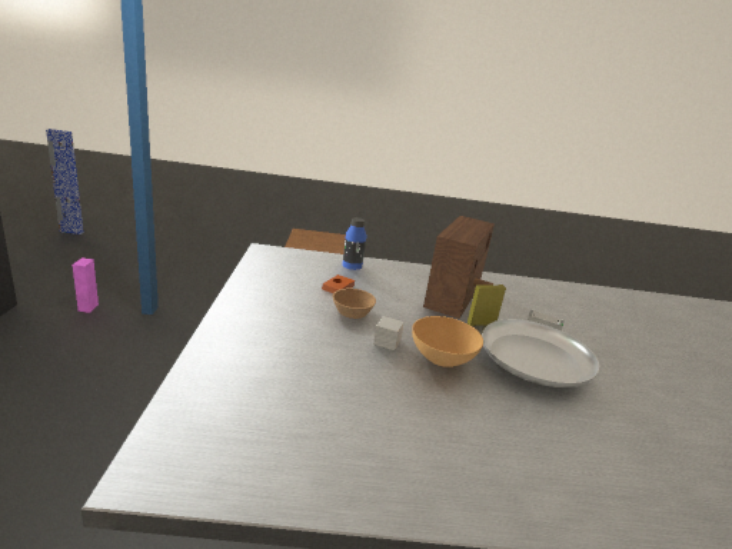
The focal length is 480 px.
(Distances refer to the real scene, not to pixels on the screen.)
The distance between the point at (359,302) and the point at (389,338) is 6.3 inches.
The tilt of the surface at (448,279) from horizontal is 90 deg.
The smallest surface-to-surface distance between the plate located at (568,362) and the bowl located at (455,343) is 0.7 inches.
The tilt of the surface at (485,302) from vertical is 0 deg.
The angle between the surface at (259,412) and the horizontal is 0 deg.
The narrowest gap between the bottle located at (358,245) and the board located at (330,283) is 2.8 inches.
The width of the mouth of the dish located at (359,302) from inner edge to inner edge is 3.1 inches.
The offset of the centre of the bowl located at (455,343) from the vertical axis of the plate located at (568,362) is 6.9 inches.
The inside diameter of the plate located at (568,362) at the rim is 7.8 inches.
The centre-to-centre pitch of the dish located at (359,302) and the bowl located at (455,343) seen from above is 8.1 inches.
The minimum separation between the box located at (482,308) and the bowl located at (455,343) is 3.3 inches.
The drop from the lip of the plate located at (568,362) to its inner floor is 0.9 inches.
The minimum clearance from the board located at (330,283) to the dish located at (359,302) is 1.1 inches.
